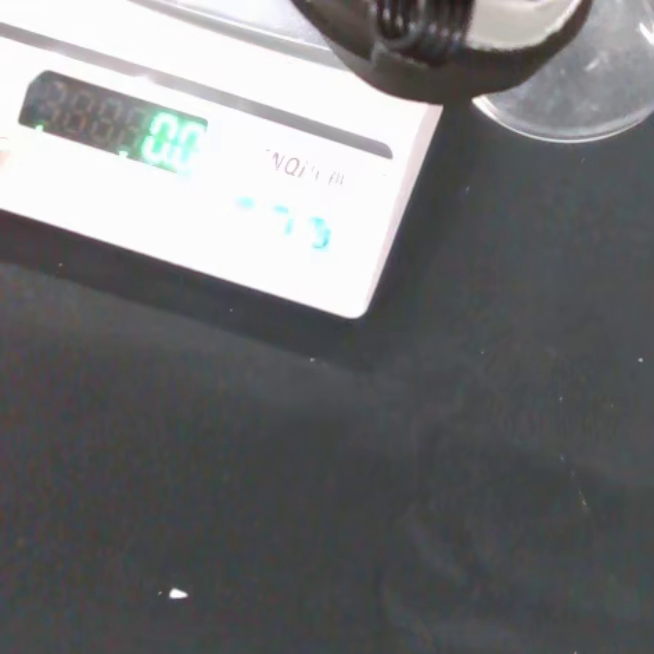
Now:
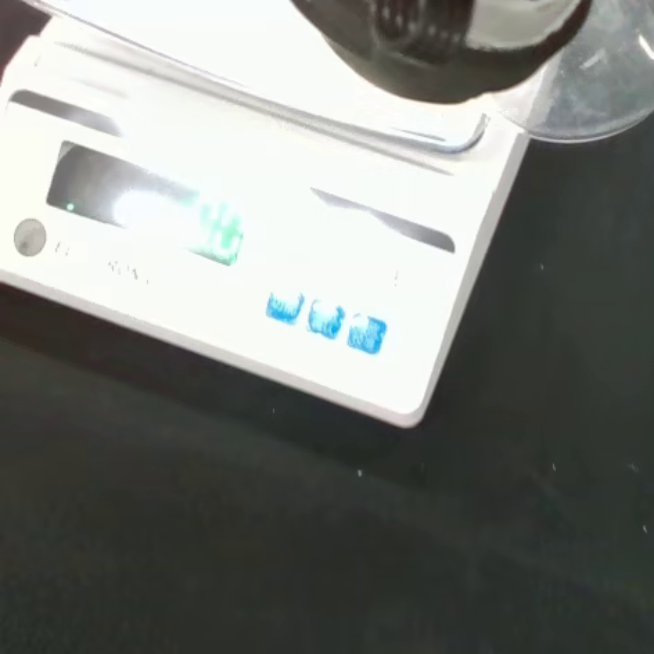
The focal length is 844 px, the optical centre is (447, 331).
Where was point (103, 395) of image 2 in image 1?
[72, 299]
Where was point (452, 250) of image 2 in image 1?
[390, 157]
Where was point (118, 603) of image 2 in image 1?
[96, 473]
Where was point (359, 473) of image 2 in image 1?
[311, 359]
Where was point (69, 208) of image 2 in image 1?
[39, 128]
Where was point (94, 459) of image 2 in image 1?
[68, 353]
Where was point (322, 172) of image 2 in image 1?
[271, 93]
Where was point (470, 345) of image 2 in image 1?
[405, 254]
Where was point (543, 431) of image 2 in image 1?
[471, 323]
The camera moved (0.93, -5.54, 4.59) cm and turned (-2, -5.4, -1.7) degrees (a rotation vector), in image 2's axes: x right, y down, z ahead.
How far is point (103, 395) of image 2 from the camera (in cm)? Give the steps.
Same point in image 1: (72, 299)
Lens distortion: small
Corrected for the turn = (72, 299) rotated by (2, 5.4, 1.7) degrees = (164, 262)
Shift in y = 262 - 395 = -133 px
Pixels from centre = 262 - 331 = -69 px
Depth = (focal length × move down - pixels from centre × move ahead) / shift = (844 × (-5.54) - (-69) × 4.59) / (-133) = (-4675.76 - (-316.71)) / (-133) = -4359.05 / (-133) = 32.8 cm
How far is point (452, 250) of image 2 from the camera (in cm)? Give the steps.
Same point in image 1: (390, 157)
Lens distortion: small
Corrected for the turn = (390, 157) rotated by (2, 5.4, 1.7) degrees = (475, 126)
Shift in y = 126 - 250 = -124 px
Pixels from centre = 126 - 331 = -205 px
Depth = (focal length × move down - pixels from centre × move ahead) / shift = (844 × (-5.54) - (-205) × 4.59) / (-124) = (-4675.76 - (-940.95)) / (-124) = -3734.81 / (-124) = 30.1 cm
